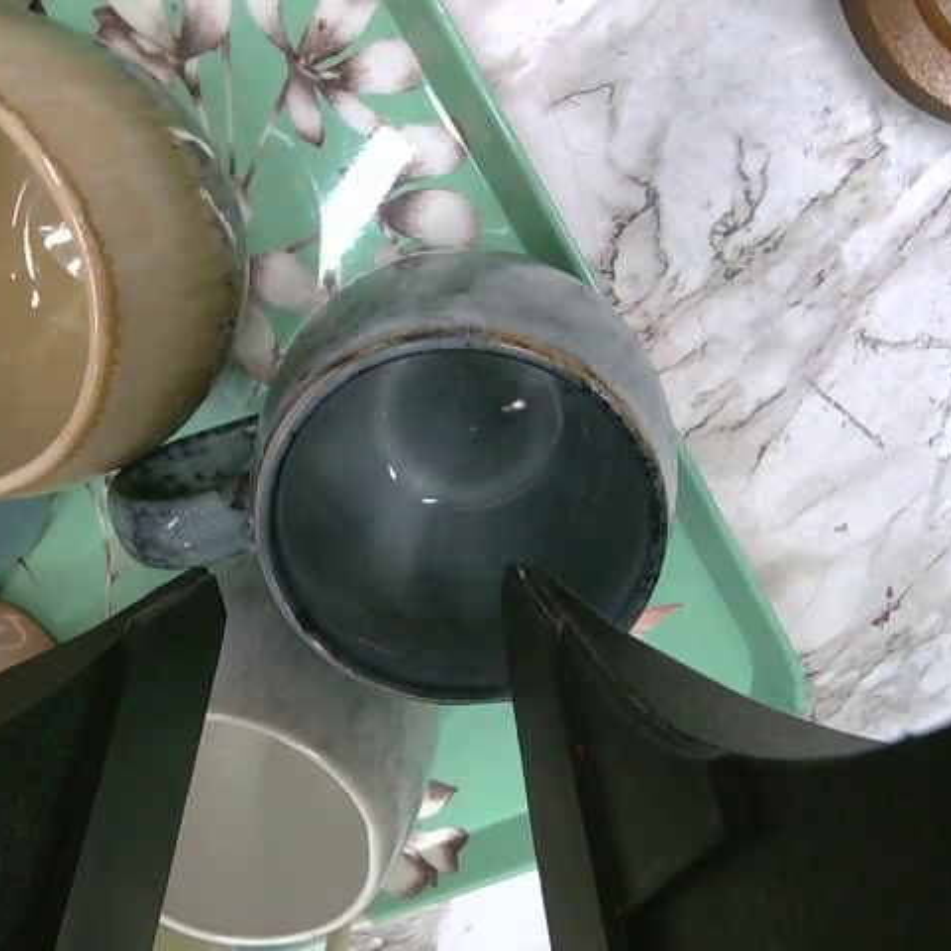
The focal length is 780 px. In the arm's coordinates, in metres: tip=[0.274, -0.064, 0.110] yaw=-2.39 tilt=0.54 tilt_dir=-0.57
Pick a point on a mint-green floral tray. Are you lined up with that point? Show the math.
Mint-green floral tray: pixel (365, 143)
Spot straight below the gripper: (412, 449)
Gap right in the image ≈ -0.013 m
Gap up in the image ≈ 0.083 m
Image right, in the arm's axes = (cos(yaw), sin(yaw)) = (cos(-2.39), sin(-2.39)) = (-0.731, -0.683)
Image up, in the arm's axes = (-sin(yaw), cos(yaw)) = (0.683, -0.731)
Move = gap right * image right + gap up * image up = -0.013 * (-0.731, -0.683) + 0.083 * (0.683, -0.731) = (0.066, -0.052) m
Target = tip + move = (0.274, -0.064) + (0.066, -0.052) = (0.340, -0.116) m
Length of the move = sqrt(0.066^2 + (-0.052)^2) = 0.084 m
Lined up (within 0.02 m)? 0.084 >= 0.02, so no
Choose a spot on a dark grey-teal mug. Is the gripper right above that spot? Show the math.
Dark grey-teal mug: pixel (466, 421)
Spot straight below the gripper: (412, 449)
Gap right in the image ≈ 0.016 m
Gap up in the image ≈ 0.010 m
Image right, in the arm's axes = (cos(yaw), sin(yaw)) = (cos(-2.39), sin(-2.39)) = (-0.731, -0.683)
Image up, in the arm's axes = (-sin(yaw), cos(yaw)) = (0.683, -0.731)
Move = gap right * image right + gap up * image up = 0.016 * (-0.731, -0.683) + 0.010 * (0.683, -0.731) = (-0.005, -0.018) m
Target = tip + move = (0.274, -0.064) + (-0.005, -0.018) = (0.269, -0.082) m
Length of the move = sqrt((-0.005)^2 + (-0.018)^2) = 0.019 m
Lined up (within 0.02 m)? 0.019 < 0.02, so yes
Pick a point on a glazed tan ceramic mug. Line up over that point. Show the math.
Glazed tan ceramic mug: pixel (0, 262)
Spot straight below the gripper: (412, 449)
Gap right in the image ≈ -0.110 m
Gap up in the image ≈ 0.054 m
Image right, in the arm's axes = (cos(yaw), sin(yaw)) = (cos(-2.39), sin(-2.39)) = (-0.731, -0.683)
Image up, in the arm's axes = (-sin(yaw), cos(yaw)) = (0.683, -0.731)
Move = gap right * image right + gap up * image up = -0.110 * (-0.731, -0.683) + 0.054 * (0.683, -0.731) = (0.117, 0.036) m
Target = tip + move = (0.274, -0.064) + (0.117, 0.036) = (0.391, -0.028) m
Length of the move = sqrt(0.117^2 + 0.036^2) = 0.122 m
Lined up before the move (within 0.02 m)? 0.122 >= 0.02, so no
